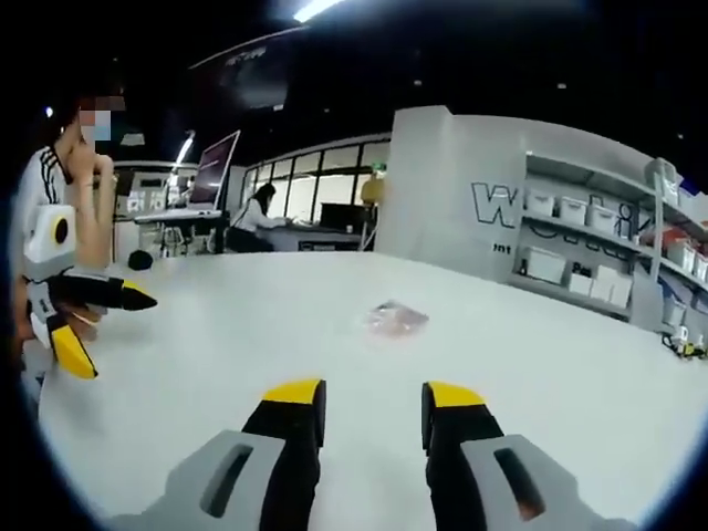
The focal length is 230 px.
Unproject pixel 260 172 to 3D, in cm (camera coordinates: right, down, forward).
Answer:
(-277.0, -271.3, 517.0)

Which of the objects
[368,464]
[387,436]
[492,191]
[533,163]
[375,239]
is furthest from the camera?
[375,239]

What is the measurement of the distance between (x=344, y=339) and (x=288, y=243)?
2.24 metres

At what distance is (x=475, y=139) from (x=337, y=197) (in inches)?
104.27

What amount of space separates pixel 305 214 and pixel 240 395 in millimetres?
4860

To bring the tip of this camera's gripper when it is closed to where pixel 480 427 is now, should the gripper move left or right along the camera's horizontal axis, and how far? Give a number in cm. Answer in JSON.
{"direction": "right", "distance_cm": 2.7}

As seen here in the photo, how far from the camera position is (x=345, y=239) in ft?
9.03

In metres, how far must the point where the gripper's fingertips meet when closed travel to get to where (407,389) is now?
0.09

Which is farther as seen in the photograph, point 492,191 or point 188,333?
point 492,191

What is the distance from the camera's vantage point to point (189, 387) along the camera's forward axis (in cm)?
13.5

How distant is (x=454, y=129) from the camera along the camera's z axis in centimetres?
240.4

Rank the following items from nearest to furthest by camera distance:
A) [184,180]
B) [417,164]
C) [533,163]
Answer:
[533,163], [417,164], [184,180]

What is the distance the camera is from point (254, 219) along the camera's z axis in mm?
2329

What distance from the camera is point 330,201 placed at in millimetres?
4272

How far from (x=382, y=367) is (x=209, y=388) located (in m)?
0.17

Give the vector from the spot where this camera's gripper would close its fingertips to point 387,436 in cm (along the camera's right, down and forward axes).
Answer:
(0.3, 5.7, 1.0)

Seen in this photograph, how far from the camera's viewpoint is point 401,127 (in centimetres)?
260.7

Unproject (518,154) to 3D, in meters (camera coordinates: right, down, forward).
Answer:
(1.728, -1.416, 2.027)

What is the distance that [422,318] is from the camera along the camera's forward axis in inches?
13.07

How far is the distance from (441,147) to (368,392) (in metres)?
2.87

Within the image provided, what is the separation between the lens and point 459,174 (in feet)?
8.11

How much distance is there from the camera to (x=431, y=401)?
86 mm

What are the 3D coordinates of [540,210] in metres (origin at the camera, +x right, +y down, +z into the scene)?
(1.556, -0.601, 1.646)

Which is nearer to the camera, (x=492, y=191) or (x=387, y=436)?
(x=387, y=436)

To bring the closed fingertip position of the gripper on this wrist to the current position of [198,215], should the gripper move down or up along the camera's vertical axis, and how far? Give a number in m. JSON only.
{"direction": "up", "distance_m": 0.221}

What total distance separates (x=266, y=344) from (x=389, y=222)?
2752 millimetres

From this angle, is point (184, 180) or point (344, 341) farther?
point (184, 180)
